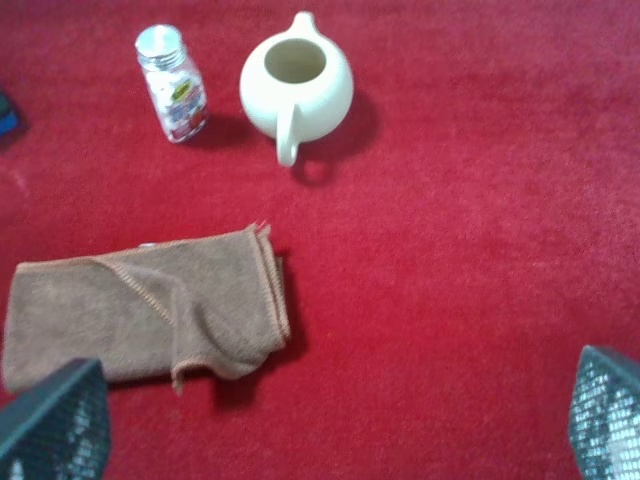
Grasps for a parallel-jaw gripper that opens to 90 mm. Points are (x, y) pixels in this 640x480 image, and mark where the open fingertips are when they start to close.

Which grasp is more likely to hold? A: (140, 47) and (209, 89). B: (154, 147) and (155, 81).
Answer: A

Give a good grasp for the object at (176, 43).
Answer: [[130, 84], [209, 66]]

